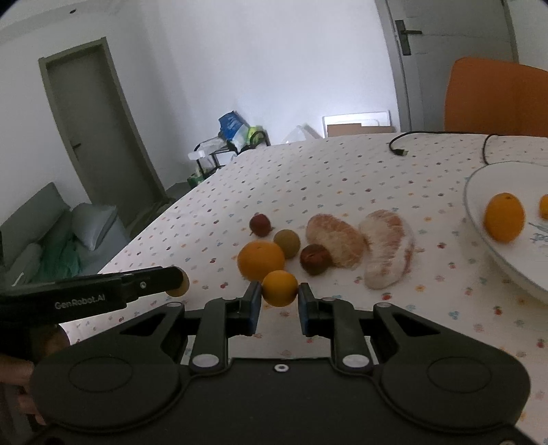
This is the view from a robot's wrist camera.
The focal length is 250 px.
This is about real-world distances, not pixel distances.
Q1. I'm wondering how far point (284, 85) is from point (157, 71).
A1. ~125.9 centimetres

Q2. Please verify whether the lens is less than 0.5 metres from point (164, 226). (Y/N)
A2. Y

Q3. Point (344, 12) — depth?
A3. ~108.6 centimetres

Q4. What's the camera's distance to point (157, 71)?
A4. ~179.9 centimetres

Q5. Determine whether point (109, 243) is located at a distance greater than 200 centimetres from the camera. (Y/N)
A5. N

